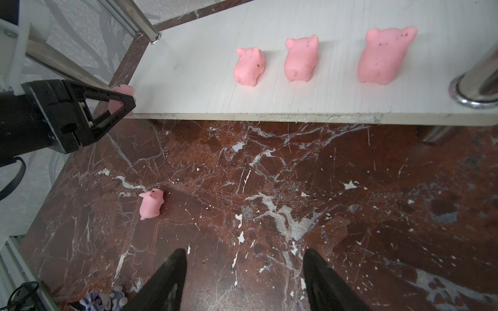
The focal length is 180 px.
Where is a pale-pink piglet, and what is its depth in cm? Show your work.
Pixel: (153, 201)
Edge pixels: (141, 204), (163, 202)
Size in pixels = √((163 − 141)² + (204 − 202)²) = 22 px
Actual size ≈ 3.4 cm
Distance = focal length × actual size ÷ size in pixels = 180 × 3.4 ÷ 22 = 27.8 cm
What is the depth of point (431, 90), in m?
0.14
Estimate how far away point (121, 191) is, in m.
0.36
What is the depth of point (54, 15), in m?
0.51
